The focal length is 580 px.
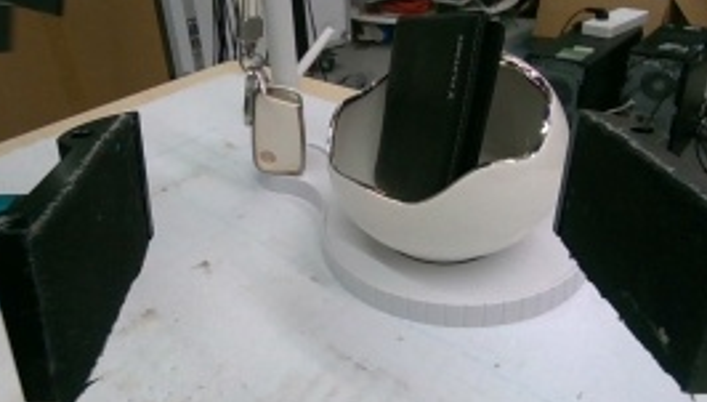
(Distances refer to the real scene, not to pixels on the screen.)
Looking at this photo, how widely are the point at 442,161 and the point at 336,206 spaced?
0.109 metres

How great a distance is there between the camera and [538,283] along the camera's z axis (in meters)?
0.317

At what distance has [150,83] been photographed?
1.982m

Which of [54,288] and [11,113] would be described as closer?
[54,288]

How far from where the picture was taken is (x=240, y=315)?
0.326 metres

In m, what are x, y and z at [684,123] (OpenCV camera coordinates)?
(0.896, -0.211, 1.631)

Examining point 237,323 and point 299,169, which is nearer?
point 237,323

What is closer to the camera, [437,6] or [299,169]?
[299,169]

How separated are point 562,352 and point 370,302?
0.100 metres

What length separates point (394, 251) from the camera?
0.346 m

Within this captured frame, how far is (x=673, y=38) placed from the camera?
5.282 feet

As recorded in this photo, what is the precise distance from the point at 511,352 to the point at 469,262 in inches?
2.31

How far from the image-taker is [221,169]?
48.0 cm

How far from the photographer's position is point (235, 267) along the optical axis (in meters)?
0.363

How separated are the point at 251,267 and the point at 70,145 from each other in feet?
0.911

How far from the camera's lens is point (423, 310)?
312mm

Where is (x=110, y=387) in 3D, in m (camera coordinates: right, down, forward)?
(-0.123, 0.094, 0.285)

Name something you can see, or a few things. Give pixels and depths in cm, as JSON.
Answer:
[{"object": "fob", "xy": [277, 126], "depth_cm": 42.3}, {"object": "bowl", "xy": [447, 195], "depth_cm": 28.0}]
